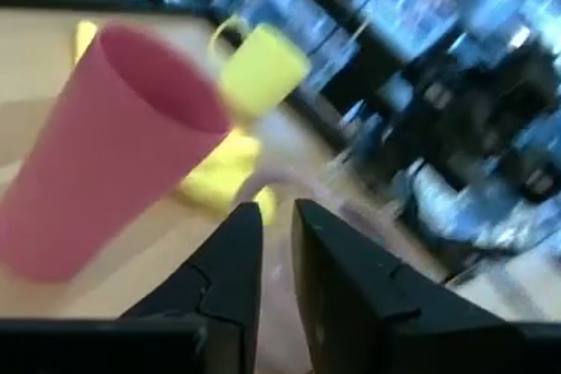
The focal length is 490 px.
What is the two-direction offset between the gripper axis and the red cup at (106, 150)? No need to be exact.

Left: 6 centimeters; down: 2 centimeters.

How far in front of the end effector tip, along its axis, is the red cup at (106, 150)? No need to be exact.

10 centimeters.

